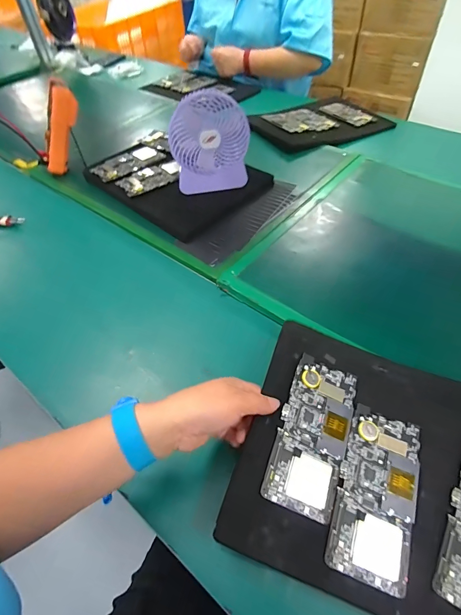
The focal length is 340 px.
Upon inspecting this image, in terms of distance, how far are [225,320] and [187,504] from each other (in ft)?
1.520

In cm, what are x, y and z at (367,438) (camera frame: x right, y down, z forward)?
(14.7, 14.0, 36.8)

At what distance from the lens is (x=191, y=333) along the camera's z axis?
2.665 feet

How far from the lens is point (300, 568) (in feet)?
1.023

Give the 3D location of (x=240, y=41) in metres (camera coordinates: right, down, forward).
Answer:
(0.032, -0.822, 1.063)

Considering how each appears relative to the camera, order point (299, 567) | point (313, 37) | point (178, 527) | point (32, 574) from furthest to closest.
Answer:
point (313, 37), point (32, 574), point (178, 527), point (299, 567)

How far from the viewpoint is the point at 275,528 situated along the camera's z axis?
1.064ft

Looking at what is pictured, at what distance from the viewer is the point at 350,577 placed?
0.307 m

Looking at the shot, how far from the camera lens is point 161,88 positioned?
3.689ft

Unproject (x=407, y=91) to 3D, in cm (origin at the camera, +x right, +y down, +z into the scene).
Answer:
(67.6, -82.2, 131.0)

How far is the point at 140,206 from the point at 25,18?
951 millimetres

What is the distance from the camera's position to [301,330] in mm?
421

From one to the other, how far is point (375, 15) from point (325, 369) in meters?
1.453

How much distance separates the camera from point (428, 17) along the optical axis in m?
1.156

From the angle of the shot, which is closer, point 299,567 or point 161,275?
point 299,567

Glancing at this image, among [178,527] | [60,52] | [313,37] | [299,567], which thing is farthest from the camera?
[60,52]

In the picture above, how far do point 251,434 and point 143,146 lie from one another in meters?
0.714

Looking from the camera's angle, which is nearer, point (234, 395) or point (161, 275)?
point (234, 395)

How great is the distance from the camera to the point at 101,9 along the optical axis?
70.81 inches

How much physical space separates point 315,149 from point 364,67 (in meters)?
0.849

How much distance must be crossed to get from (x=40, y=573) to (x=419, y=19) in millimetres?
1847

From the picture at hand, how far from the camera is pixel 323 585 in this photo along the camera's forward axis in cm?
30.8
